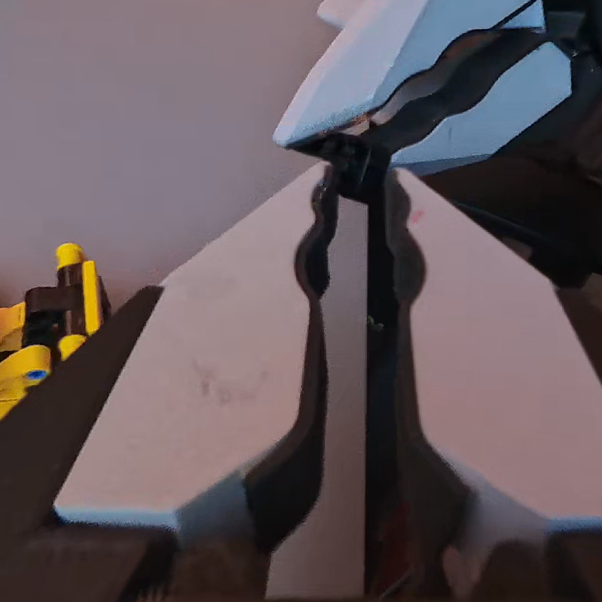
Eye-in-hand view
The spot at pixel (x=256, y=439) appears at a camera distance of 7.5cm.
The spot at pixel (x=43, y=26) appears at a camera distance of 30.6cm.
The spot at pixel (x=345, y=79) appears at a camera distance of 14.8cm.
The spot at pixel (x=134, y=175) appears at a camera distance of 26.6cm.
